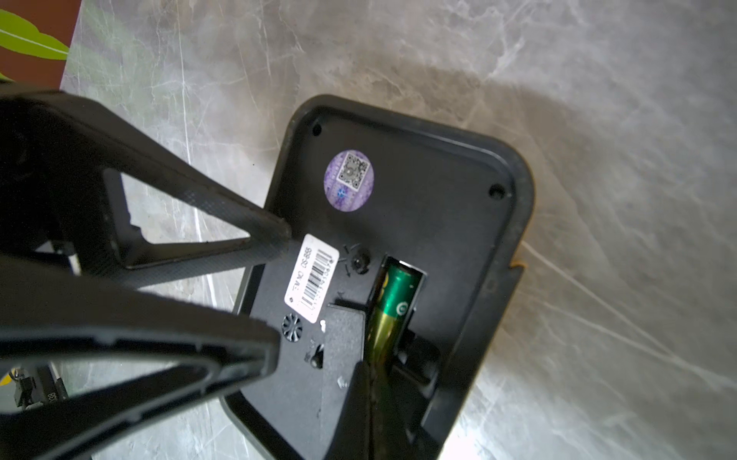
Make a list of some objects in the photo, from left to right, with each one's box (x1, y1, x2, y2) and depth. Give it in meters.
- black plastic device: [222, 95, 534, 459]; 0.088 m
- green battery: [365, 257, 423, 365]; 0.095 m

